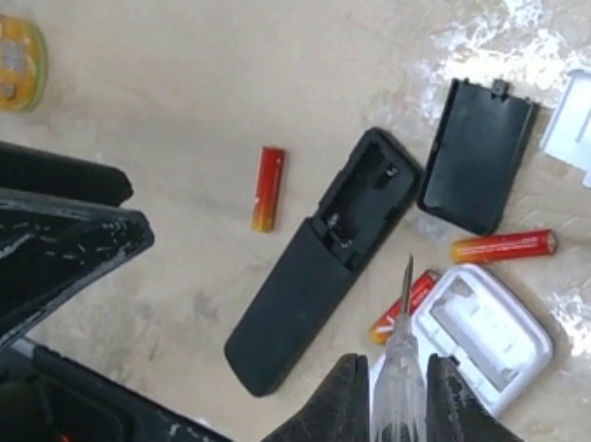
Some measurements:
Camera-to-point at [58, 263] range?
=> Approx. 22.7 centimetres.
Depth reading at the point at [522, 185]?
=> Approx. 26.5 centimetres.
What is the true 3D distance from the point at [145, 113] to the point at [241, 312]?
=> Approx. 14.0 centimetres.
